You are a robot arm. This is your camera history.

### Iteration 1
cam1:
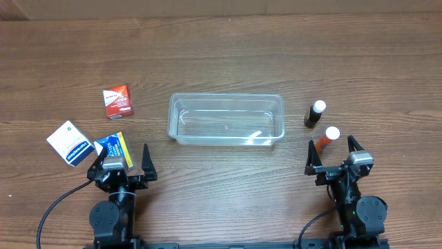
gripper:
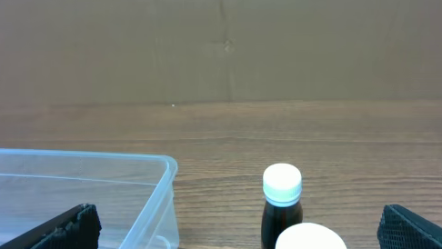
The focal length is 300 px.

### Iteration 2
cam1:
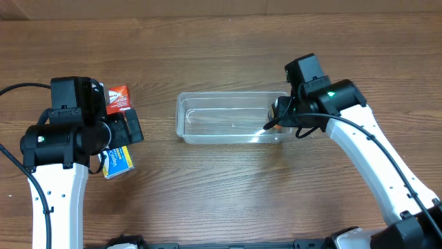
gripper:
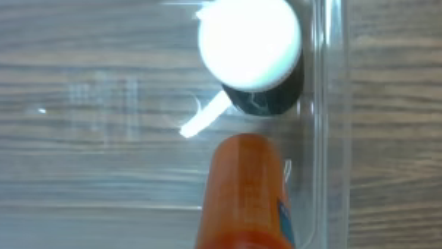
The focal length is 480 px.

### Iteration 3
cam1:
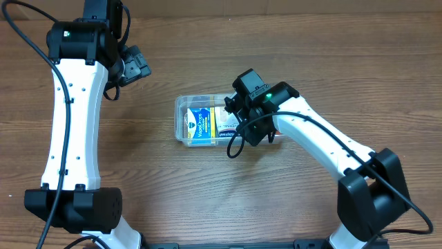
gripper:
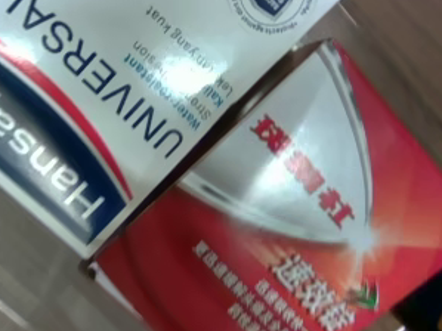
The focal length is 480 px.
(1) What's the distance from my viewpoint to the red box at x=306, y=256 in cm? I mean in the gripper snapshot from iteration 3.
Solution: 13.6
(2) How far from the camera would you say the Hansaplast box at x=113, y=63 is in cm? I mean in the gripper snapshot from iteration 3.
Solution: 11.6
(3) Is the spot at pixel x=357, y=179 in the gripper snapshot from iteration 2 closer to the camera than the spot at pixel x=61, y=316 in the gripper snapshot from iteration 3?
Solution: no
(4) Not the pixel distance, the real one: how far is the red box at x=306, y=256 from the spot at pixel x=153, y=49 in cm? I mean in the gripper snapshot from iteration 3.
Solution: 6.9
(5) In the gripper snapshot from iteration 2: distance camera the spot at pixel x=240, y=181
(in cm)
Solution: 14.0
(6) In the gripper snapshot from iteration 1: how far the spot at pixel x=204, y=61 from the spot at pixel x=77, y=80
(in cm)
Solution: 30.3
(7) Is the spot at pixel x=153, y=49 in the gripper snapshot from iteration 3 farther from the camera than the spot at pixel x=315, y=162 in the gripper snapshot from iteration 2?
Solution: no
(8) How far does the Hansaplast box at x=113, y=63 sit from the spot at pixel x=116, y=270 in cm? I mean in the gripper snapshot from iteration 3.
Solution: 5.7
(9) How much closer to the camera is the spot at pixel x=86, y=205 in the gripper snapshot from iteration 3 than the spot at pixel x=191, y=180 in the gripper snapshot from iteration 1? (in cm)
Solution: 29.2
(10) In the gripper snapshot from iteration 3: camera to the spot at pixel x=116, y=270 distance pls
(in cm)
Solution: 13.2
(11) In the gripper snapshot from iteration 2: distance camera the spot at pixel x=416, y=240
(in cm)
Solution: 24.3
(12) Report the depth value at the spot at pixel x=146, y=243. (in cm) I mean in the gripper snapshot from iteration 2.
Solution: 26.7
